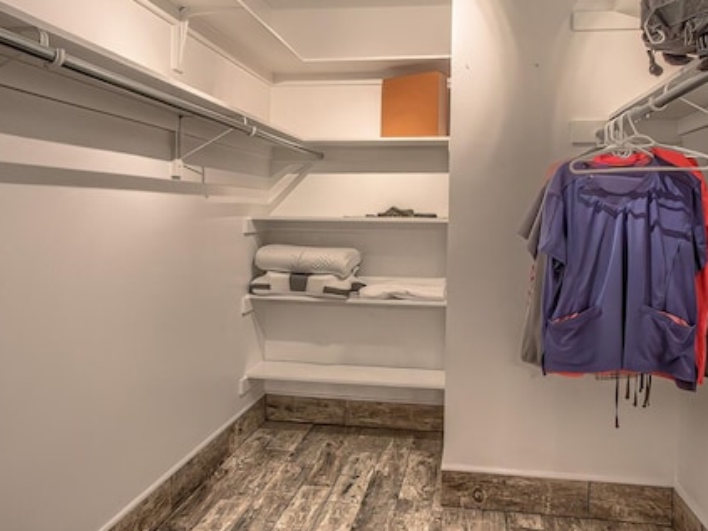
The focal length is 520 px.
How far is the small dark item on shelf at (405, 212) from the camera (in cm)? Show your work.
Endpoints: (374, 214), (437, 215)
Physical size ≈ 36.7 cm
Apparent size = √((437 - 374)² + (215 - 214)²) = 63 px
Depth = focal length · physical size / apparent size = 520 · 36.7 / 63 = 302.9 cm
